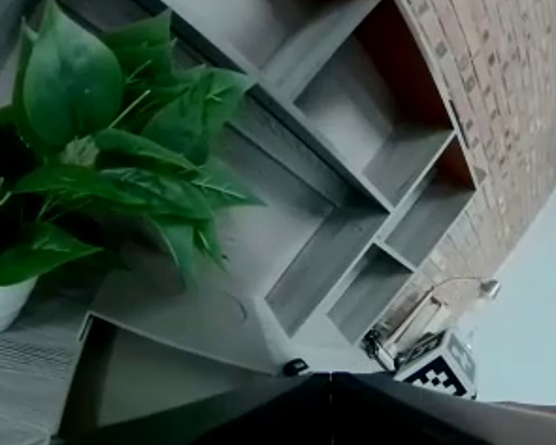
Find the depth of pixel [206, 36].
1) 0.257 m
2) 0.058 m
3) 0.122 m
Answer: 1) 0.257 m
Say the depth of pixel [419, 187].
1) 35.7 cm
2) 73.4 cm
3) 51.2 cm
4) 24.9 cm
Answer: 2) 73.4 cm
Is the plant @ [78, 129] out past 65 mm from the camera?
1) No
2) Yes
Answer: 2) Yes
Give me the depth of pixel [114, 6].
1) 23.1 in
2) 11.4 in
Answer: 2) 11.4 in
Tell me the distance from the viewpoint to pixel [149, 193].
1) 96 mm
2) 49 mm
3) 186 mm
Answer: 3) 186 mm
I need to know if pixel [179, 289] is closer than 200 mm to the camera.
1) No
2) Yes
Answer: 1) No
